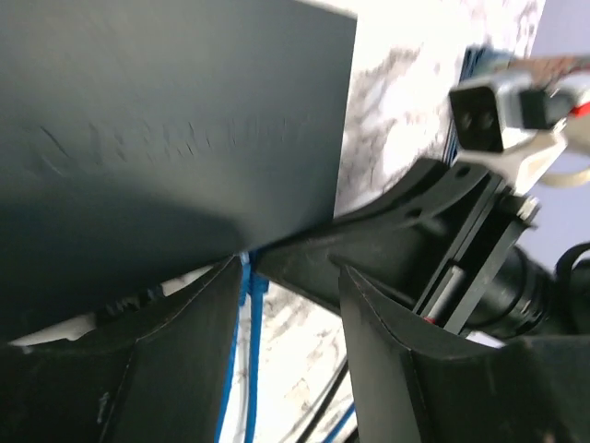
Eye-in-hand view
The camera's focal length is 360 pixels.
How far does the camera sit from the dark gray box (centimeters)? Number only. 10
